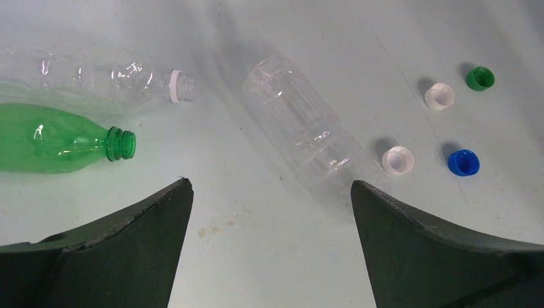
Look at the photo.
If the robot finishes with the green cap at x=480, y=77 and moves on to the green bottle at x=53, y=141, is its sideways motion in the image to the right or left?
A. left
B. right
A. left

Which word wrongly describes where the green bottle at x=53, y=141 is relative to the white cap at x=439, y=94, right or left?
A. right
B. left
A. right

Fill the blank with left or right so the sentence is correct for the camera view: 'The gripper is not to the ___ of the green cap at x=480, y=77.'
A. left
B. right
B. right

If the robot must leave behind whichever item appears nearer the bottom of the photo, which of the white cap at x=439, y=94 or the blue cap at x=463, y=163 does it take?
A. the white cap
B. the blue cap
A. the white cap

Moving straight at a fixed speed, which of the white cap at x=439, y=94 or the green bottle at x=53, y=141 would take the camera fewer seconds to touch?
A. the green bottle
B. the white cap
A. the green bottle

